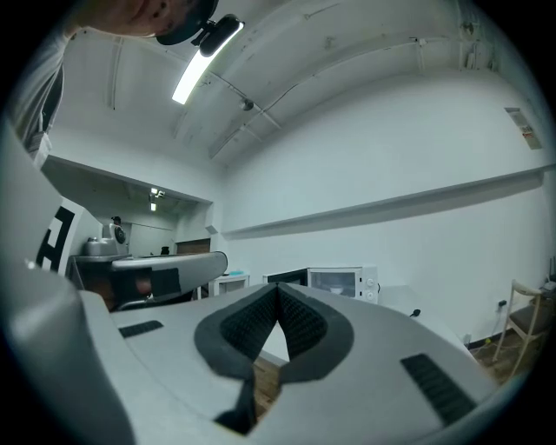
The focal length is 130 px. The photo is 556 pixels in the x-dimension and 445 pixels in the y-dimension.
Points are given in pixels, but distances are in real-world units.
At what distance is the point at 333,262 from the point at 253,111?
2141 mm

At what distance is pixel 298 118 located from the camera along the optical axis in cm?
153.6

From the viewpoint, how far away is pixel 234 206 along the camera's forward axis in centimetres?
215.6

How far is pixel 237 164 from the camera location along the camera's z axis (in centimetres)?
237.1

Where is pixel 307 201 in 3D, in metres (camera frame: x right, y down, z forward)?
(0.292, -0.208, 1.273)

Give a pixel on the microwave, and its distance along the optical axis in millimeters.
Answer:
[340,282], 657 millimeters

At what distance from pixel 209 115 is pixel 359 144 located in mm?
2189

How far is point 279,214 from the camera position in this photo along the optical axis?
58.58 inches

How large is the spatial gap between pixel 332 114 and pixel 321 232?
1.370 meters

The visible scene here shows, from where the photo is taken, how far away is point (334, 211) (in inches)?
45.14

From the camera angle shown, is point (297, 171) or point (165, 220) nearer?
point (297, 171)

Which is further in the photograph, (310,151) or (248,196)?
(248,196)

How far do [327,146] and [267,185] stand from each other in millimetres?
872

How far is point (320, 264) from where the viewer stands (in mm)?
1230

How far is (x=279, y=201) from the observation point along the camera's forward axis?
151.6 cm

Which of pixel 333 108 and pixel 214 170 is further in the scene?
pixel 214 170

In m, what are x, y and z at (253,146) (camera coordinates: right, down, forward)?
(-0.450, -1.349, 2.128)

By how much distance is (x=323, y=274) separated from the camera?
0.715 m
